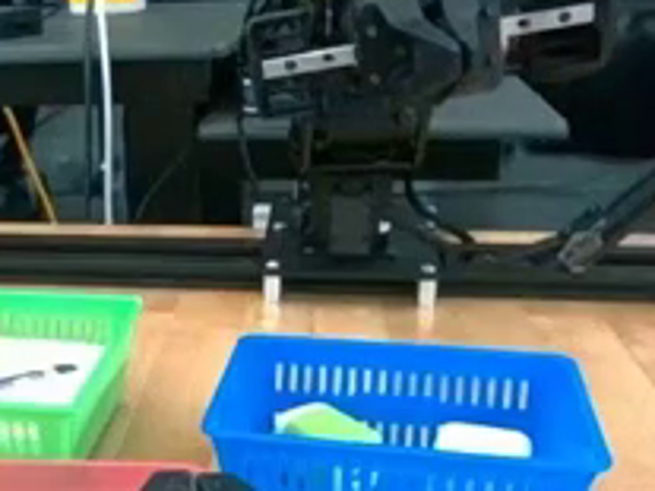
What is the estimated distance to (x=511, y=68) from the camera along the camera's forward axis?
1.976ft

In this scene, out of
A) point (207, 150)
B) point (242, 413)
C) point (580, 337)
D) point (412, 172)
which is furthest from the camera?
point (207, 150)

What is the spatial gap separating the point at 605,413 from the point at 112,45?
0.701 meters

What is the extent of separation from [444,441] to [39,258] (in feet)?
1.366

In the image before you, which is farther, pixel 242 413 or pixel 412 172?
pixel 412 172

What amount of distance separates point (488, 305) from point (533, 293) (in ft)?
0.123

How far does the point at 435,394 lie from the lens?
51.2 centimetres

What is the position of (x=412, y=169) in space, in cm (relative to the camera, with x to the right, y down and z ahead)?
(5.4, -5.1, 75.3)

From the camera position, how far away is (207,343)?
65.3cm

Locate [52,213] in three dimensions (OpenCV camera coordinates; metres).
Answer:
(-0.293, -0.036, 1.078)

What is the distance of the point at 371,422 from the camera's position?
0.514m

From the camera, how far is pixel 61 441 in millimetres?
436

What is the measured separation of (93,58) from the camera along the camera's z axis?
105.4cm

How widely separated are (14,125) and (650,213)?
27.05 inches

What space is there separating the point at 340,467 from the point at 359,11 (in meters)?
0.262

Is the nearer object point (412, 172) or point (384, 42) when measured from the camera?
point (384, 42)

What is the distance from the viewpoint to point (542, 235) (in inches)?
33.95

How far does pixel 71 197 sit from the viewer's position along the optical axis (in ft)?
3.783

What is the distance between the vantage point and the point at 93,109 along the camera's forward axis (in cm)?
106.6

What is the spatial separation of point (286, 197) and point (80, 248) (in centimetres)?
17.3

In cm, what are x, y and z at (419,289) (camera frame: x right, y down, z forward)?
(5.9, 3.2, 74.8)

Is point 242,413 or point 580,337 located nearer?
point 242,413

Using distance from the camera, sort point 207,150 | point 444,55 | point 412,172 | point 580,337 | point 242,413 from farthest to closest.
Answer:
point 207,150
point 412,172
point 580,337
point 444,55
point 242,413
